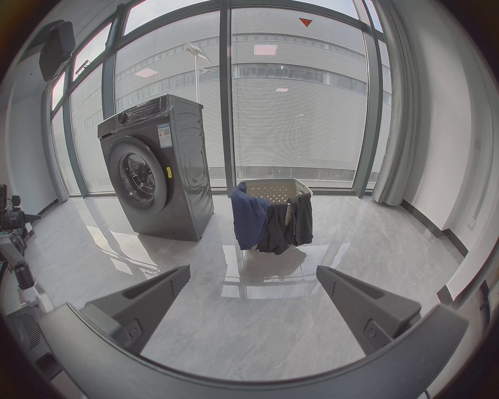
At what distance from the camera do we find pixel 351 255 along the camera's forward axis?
67.5 cm

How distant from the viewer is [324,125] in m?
1.134

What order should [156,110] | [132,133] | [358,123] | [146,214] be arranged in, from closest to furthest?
[156,110]
[132,133]
[146,214]
[358,123]

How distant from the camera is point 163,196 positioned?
60.4cm

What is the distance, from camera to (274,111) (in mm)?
1107

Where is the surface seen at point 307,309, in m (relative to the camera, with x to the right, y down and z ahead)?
(0.250, 0.474, 0.458)

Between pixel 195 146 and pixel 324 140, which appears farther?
pixel 324 140

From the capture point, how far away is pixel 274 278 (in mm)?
607

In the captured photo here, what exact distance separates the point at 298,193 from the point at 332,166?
2.864 feet

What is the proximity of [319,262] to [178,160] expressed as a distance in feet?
2.979

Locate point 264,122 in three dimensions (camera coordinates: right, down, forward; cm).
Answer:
(13.7, -72.1, 116.1)

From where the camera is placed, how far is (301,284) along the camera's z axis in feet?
1.858

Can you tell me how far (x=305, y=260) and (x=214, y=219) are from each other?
72.3 centimetres

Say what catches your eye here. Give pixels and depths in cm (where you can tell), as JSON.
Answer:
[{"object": "basket", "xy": [278, 189], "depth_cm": 86.0}, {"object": "curtain", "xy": [395, 130]}]

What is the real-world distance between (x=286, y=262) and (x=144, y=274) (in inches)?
31.84

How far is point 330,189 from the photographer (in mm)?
1402

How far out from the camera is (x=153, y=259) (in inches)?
27.03

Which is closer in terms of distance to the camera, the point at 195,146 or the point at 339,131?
the point at 195,146
